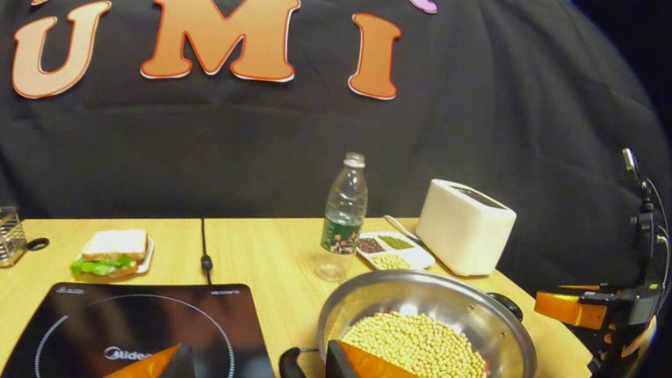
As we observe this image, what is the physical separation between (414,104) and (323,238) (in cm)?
53.9

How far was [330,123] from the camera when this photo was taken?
705mm

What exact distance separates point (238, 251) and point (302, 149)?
34.0 cm

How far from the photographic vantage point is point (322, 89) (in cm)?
66.1

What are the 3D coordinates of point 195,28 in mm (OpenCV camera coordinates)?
(-274, -434, 487)

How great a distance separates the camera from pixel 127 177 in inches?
21.50

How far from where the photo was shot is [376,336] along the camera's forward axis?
0.31 m

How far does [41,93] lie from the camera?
363 mm

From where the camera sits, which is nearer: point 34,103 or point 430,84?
point 34,103

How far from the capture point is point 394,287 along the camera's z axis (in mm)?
369

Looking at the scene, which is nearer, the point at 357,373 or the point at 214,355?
the point at 357,373

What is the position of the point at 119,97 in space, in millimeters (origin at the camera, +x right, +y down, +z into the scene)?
(-470, -268, 475)

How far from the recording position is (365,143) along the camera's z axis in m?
0.76

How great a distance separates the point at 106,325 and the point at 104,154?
523 mm

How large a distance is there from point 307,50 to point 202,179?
1.475 ft

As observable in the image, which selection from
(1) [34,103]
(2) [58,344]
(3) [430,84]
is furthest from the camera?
(3) [430,84]

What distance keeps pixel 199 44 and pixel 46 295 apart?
62.9 centimetres

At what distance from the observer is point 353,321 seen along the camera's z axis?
1.057 feet

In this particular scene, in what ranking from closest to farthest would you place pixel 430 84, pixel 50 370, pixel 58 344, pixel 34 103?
pixel 50 370 < pixel 58 344 < pixel 34 103 < pixel 430 84

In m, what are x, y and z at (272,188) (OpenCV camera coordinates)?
(-0.162, -0.002, 0.714)

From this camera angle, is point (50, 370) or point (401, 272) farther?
point (401, 272)

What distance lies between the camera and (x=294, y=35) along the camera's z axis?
1.904 ft

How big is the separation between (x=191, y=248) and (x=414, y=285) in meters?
0.40
